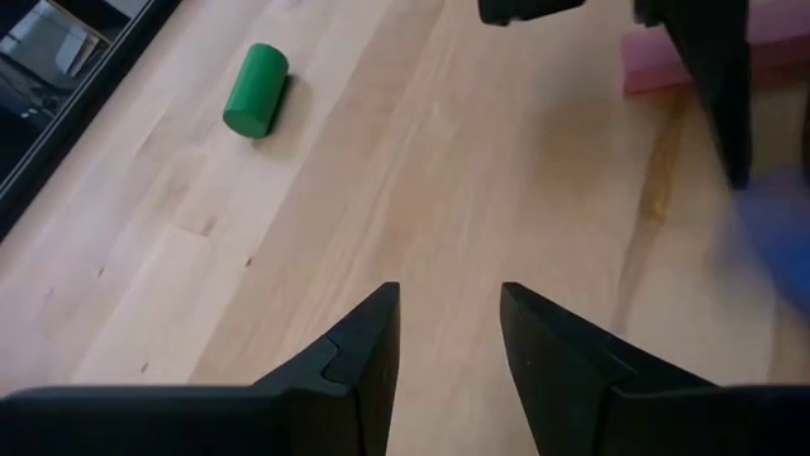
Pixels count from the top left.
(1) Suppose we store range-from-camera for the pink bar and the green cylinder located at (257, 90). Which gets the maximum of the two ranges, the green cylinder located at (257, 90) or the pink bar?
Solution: the green cylinder
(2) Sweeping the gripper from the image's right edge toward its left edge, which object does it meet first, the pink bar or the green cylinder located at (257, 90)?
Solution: the pink bar
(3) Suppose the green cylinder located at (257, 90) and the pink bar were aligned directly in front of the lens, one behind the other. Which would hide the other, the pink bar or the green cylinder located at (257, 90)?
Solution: the pink bar
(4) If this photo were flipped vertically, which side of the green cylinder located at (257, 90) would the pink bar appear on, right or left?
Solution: right
